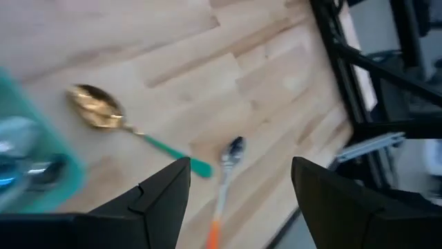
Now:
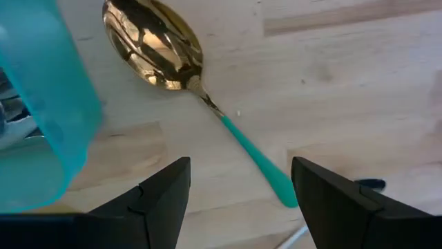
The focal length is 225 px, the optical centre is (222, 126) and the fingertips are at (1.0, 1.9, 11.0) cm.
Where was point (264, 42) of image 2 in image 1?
[148, 91]
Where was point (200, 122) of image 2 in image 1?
[134, 145]
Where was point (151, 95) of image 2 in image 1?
[98, 138]
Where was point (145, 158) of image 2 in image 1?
[107, 182]
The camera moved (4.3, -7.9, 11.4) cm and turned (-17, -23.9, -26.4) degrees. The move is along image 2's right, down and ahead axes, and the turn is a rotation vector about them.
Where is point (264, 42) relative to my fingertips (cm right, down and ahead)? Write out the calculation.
Same point in image 1: (148, 91)
Lens distortion: small
With the camera's turn undone = (148, 91) rotated by (17, 23.9, 26.4) degrees = (280, 10)
Shift in y = 10 - 42 = -32 px
Pixels from centre = 10 - 126 = -116 px
Depth = (focal length * move down - pixels from centre * move ahead) / shift = (225 * (-7.9) - (-116) * 11.4) / (-32) = (-1777.5 - (-1322.4)) / (-32) = -455.1 / (-32) = 14.2 cm
Right of the camera = (x - centre x) * depth / focal length = (264 - 222) * 14.2 / 225 = 2.7 cm
Down from the camera = (y - centre y) * depth / focal length = (42 - 126) * 14.2 / 225 = -5.3 cm
Offset = (right, down, depth) - fingertips = (2.7, -5.3, 14.2) - (1.0, 1.9, 11.0) = (1.7, -7.2, 3.2) cm
Between the fingers? no
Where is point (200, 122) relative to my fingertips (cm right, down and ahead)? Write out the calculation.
Same point in image 1: (134, 145)
Lens distortion: small
With the camera's turn undone = (134, 145) rotated by (17, 23.9, 26.4) degrees = (244, 61)
Shift in y = 61 - 122 = -61 px
Pixels from centre = 61 - 126 = -65 px
Depth = (focal length * move down - pixels from centre * move ahead) / shift = (225 * (-7.9) - (-65) * 11.4) / (-61) = (-1777.5 - (-741)) / (-61) = -1036.5 / (-61) = 17.0 cm
Right of the camera = (x - centre x) * depth / focal length = (200 - 222) * 17.0 / 225 = -1.7 cm
Down from the camera = (y - centre y) * depth / focal length = (122 - 126) * 17.0 / 225 = -0.3 cm
Offset = (right, down, depth) - fingertips = (-1.7, -0.3, 17.0) - (1.0, 1.9, 11.0) = (-2.7, -2.2, 6.0) cm
Between the fingers? no
